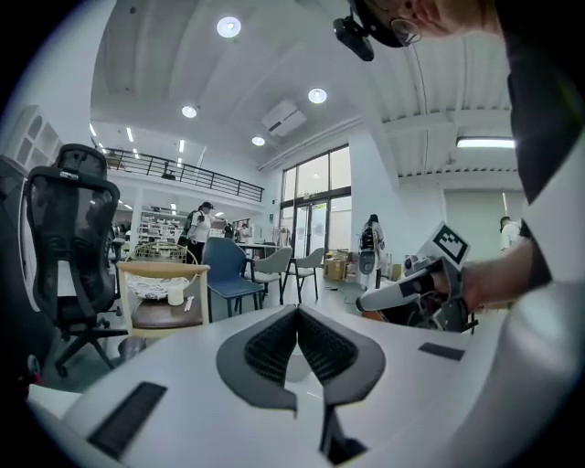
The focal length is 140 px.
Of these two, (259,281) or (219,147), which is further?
(219,147)

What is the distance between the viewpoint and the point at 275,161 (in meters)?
5.91

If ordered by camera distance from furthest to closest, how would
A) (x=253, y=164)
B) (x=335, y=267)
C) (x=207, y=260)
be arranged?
(x=253, y=164) → (x=335, y=267) → (x=207, y=260)

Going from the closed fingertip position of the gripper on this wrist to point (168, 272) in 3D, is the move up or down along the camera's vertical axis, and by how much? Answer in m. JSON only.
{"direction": "down", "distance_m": 0.076}

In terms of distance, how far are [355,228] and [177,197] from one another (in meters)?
6.36

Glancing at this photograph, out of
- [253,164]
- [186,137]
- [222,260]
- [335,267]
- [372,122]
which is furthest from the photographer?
[253,164]

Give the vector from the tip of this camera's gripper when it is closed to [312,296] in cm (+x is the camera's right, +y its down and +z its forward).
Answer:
(24.7, 87.6, 191.0)

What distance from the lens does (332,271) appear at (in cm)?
316.2

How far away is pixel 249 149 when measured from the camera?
580.5 cm

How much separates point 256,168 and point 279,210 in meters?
2.72

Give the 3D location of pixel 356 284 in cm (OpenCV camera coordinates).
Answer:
(129.0, 103.4, 272.6)

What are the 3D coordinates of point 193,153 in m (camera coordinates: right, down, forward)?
(-4.422, -3.615, 4.632)

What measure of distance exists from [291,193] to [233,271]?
514.1 centimetres

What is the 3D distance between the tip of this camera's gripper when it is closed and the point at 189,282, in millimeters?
1012

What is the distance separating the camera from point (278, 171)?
6311 mm

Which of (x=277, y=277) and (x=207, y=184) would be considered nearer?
(x=277, y=277)

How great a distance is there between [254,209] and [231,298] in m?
5.92

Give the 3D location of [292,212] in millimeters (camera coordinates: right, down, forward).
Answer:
(-147, -1000, 5699)

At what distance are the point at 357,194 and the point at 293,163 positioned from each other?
11.595 feet

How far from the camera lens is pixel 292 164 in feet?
19.44

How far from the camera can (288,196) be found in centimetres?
596.7

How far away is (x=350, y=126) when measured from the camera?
3698 millimetres

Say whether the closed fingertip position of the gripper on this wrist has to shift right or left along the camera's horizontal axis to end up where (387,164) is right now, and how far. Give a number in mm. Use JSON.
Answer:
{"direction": "right", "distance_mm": 1782}

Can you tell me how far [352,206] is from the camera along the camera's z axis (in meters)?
3.76

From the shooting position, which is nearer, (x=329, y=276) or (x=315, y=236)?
(x=329, y=276)

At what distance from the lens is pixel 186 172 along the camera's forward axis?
4436mm

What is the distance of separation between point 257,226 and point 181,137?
16.487 feet
